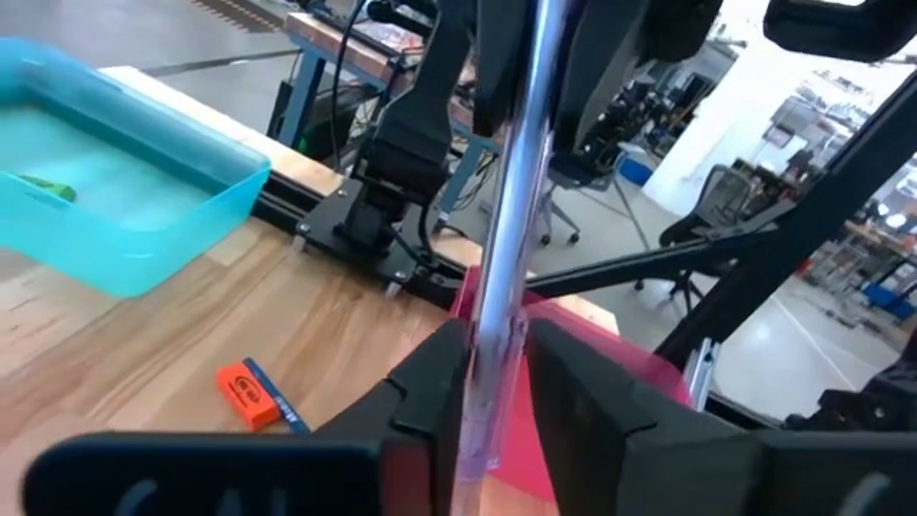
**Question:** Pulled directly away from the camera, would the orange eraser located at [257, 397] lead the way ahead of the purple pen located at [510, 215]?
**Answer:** yes

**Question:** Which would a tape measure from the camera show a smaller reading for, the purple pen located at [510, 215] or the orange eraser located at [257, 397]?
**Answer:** the purple pen

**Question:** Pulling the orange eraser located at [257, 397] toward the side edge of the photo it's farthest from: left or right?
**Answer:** right

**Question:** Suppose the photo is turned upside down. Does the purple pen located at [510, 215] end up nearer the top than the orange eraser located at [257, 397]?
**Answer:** no

